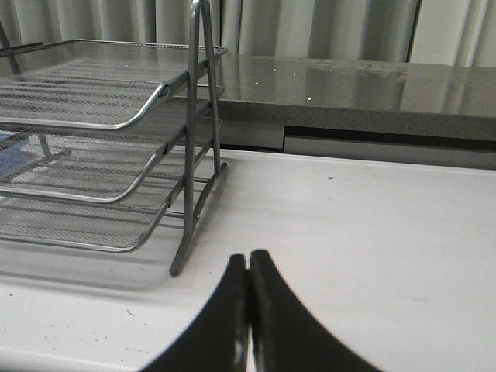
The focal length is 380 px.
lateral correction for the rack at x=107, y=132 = left
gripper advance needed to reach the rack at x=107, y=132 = 8.5 inches
